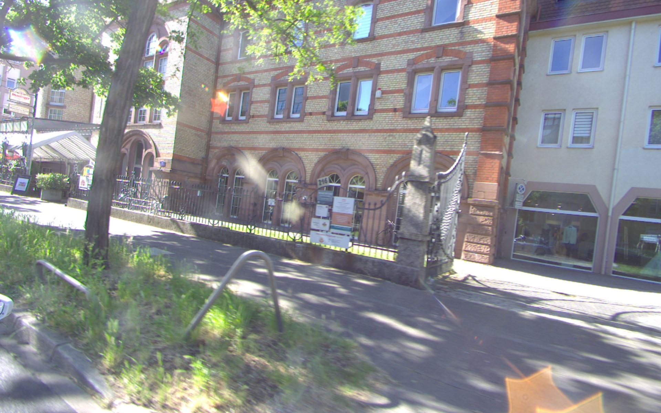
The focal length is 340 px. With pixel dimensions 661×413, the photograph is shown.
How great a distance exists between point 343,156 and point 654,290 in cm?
1107

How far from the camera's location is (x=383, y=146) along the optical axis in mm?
13369

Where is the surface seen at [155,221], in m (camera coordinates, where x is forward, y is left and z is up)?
(10.67, 5.55, -0.17)

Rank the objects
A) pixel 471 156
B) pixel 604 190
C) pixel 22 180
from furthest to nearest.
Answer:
pixel 22 180 > pixel 604 190 > pixel 471 156

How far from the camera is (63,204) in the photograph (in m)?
15.7

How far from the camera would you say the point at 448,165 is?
12.0 m

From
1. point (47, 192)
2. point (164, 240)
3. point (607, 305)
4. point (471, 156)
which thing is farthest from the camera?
point (47, 192)

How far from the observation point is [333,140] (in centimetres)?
1455

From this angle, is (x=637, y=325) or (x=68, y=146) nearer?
(x=637, y=325)

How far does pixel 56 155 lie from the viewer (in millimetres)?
22701

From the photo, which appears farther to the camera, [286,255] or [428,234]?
[286,255]

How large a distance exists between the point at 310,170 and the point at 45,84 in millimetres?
9435

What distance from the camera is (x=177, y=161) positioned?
1723 centimetres

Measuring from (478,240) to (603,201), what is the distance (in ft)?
21.7

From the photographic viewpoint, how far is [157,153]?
17.7 m

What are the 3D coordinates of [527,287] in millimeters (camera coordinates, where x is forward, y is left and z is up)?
(8022, -4610, -1632)

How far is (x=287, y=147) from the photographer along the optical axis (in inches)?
623

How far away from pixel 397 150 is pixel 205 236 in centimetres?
760

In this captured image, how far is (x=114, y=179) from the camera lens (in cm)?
482

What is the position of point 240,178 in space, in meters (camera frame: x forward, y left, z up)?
(17.87, 4.82, 1.87)

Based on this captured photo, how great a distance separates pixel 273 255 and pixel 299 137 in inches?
336

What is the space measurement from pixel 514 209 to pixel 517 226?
73 cm

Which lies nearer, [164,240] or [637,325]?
[637,325]
